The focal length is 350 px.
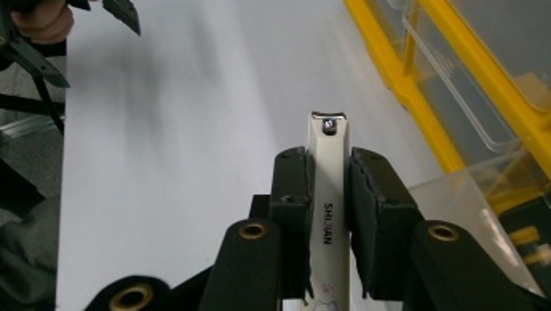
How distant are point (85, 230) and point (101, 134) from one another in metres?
0.102

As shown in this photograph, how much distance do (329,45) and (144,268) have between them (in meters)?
0.273

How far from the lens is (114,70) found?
0.410 meters

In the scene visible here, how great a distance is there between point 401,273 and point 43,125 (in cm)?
120.7

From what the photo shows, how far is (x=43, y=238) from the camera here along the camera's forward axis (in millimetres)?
425

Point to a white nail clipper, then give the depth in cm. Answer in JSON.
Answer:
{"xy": [328, 190], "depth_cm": 8.8}

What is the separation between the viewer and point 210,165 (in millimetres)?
321

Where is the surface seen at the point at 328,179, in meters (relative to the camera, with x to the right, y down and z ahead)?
(0.013, 0.006, 0.088)

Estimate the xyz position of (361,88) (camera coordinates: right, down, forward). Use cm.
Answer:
(8.2, -6.4, 32.5)

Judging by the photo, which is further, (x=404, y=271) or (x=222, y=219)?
(x=222, y=219)

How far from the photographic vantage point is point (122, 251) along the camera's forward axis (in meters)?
0.299

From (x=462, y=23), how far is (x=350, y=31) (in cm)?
18.9

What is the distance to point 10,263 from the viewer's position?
0.422 meters

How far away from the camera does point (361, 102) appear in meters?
0.318

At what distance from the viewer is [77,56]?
43.5 centimetres

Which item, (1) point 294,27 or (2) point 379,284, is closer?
(2) point 379,284

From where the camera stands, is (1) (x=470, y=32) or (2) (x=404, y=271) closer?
(2) (x=404, y=271)

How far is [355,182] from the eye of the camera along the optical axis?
87 millimetres
